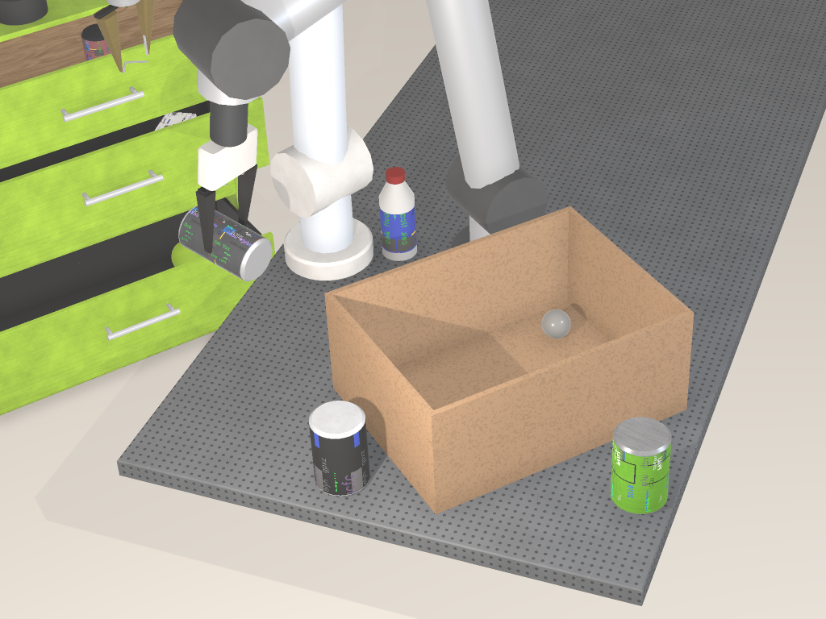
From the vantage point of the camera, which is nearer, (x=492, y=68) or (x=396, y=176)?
(x=492, y=68)

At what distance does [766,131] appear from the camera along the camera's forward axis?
2884 millimetres

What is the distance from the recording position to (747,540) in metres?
3.078

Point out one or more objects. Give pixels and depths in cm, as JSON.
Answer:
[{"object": "bottle", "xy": [398, 217], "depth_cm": 257.4}]

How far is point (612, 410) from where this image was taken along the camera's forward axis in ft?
7.336

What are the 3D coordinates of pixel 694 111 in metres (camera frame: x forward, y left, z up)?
(2.947, -0.498, 0.351)

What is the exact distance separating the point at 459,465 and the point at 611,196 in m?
0.765

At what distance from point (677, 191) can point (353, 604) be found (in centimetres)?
94.0

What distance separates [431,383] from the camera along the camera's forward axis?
93.63 inches

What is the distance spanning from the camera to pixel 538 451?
86.83 inches

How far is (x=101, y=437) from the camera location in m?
3.384

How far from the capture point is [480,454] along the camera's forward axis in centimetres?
215.1

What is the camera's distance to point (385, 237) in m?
2.609

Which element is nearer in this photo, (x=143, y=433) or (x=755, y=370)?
(x=143, y=433)

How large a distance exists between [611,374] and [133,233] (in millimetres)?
1569

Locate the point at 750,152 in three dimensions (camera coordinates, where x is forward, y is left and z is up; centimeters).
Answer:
(283.3, -57.4, 26.7)

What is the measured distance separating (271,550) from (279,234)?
1.040 metres
